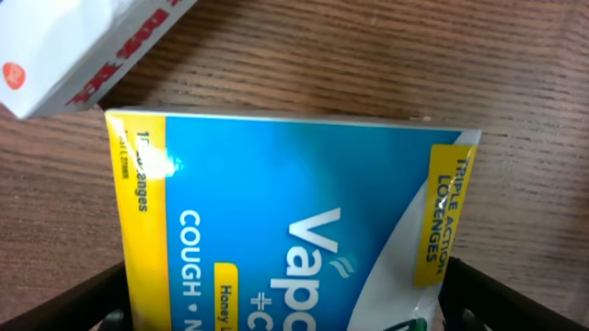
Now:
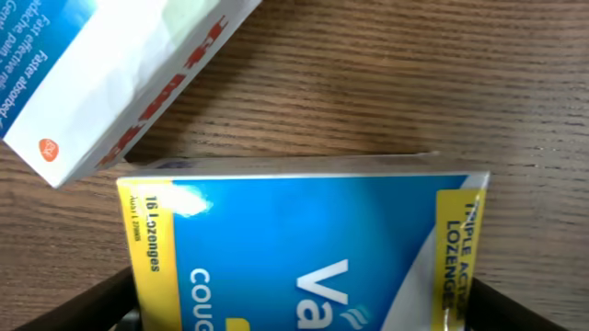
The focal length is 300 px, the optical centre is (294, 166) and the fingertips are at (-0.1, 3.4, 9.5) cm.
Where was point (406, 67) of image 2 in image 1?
[393, 28]
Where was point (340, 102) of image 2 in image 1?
[326, 59]
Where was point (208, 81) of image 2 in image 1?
[192, 27]
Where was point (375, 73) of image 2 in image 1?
[363, 32]
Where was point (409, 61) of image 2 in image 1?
[397, 22]
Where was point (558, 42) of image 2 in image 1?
[539, 15]
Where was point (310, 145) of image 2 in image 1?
[294, 102]
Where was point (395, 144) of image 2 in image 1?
[378, 106]
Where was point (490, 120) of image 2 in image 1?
[469, 88]
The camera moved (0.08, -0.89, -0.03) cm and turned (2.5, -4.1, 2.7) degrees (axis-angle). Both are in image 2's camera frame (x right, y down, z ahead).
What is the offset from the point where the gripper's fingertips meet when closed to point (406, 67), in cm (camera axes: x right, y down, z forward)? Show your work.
Match in image 1: (393, 28)
Lens distortion: small
Without the rotation = (393, 28) rotated by (-2.5, 4.1, -2.7) degrees = (409, 35)
Disparity in y = 35 - 67 = -32 px
Pixels from centre = 35 - 166 = -131 px
Depth = (focal length * move down - pixels from centre * move ahead) / disparity = (300 * (-0.89) - (-131) * (-0.03)) / (-32) = (-267 - 3.93) / (-32) = -270.93 / (-32) = 8.5 cm
Right of the camera = (x - centre x) * depth / focal length = (406 - 294) * 8.5 / 300 = 3.2 cm
Down from the camera = (y - centre y) * depth / focal length = (67 - 166) * 8.5 / 300 = -2.8 cm
Offset = (right, down, depth) - fingertips = (3.2, -2.8, 8.5) - (-0.1, 3.4, 9.5) = (3.3, -6.2, -1.0) cm
Between the fingers? no
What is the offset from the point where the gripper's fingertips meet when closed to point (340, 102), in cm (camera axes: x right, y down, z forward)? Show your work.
Match in image 1: (326, 59)
Lens distortion: small
Without the rotation = (326, 59) rotated by (-2.5, 4.1, -2.7) degrees = (343, 71)
Disparity in y = 71 - 102 = -31 px
Pixels from centre = 71 - 166 = -95 px
Depth = (focal length * move down - pixels from centre * move ahead) / disparity = (300 * (-0.89) - (-95) * (-0.03)) / (-31) = (-267 - 2.85) / (-31) = -269.85 / (-31) = 8.7 cm
Right of the camera = (x - centre x) * depth / focal length = (340 - 294) * 8.7 / 300 = 1.3 cm
Down from the camera = (y - centre y) * depth / focal length = (102 - 166) * 8.7 / 300 = -1.9 cm
Offset = (right, down, depth) - fingertips = (1.3, -1.9, 8.7) - (-0.1, 3.4, 9.5) = (1.4, -5.3, -0.8) cm
Between the fingers? no
